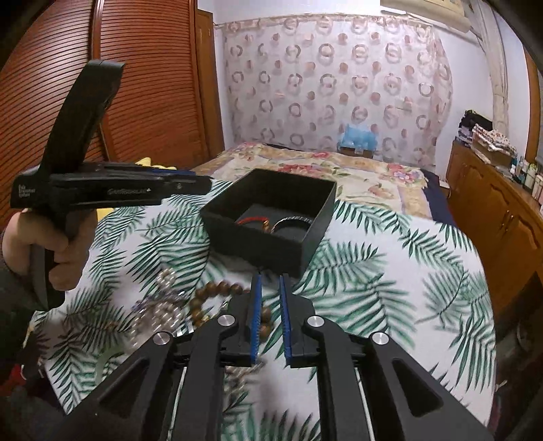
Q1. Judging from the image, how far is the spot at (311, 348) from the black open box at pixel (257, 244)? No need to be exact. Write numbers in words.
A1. One hundred forty-seven millimetres

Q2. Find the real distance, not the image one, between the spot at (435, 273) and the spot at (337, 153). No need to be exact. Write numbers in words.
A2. One thousand two hundred sixty-seven millimetres

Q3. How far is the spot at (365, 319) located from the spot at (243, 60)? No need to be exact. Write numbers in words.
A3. Two thousand four hundred twelve millimetres

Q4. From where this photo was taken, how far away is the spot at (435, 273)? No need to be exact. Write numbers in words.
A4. One hundred ninety-four millimetres

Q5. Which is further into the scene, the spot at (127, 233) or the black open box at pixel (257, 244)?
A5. The spot at (127, 233)

